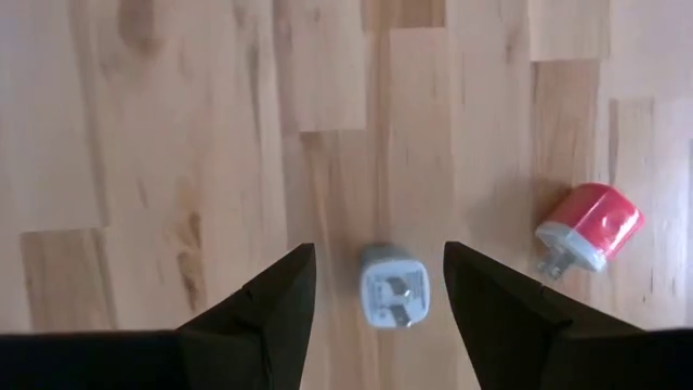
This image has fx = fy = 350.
estimated 3D distance, the red plug block near (x=587, y=225) to the surface at (x=527, y=171): 40 mm
estimated 3D distance, the small teal-grey plug block near (x=394, y=284) to the surface at (x=370, y=83): 100 mm
estimated 3D distance, the surface at (x=99, y=285) to the surface at (x=506, y=167): 222 mm
estimated 3D distance, the surface at (x=304, y=371) to the surface at (x=645, y=241): 202 mm
distance camera to the small teal-grey plug block near (x=394, y=284): 152 mm
deeper object, the surface at (x=645, y=241) vs the red plug block near (x=587, y=225): the surface at (x=645, y=241)
camera range to the surface at (x=51, y=293): 179 mm
